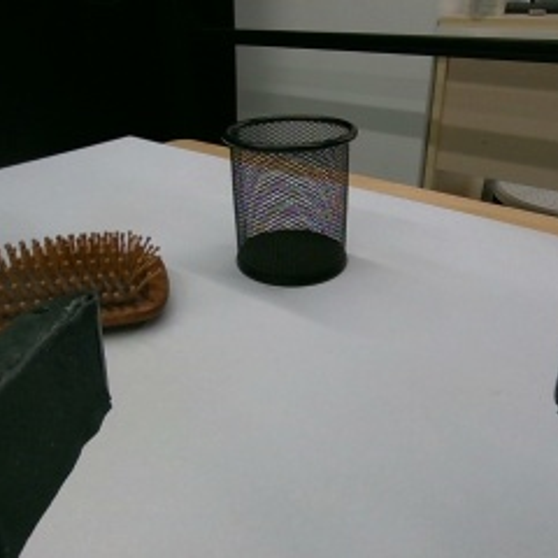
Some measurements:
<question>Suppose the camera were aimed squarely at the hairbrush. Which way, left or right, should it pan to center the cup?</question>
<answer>right</answer>
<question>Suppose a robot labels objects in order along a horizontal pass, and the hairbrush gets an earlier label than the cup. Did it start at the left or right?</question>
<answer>left</answer>
